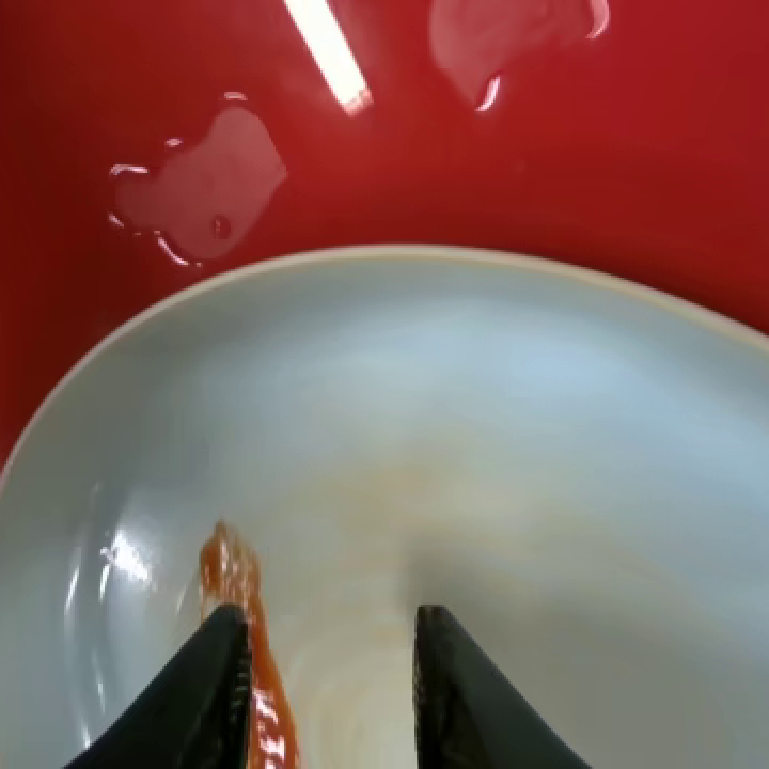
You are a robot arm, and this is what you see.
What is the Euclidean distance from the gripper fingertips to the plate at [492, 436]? 3.9 cm
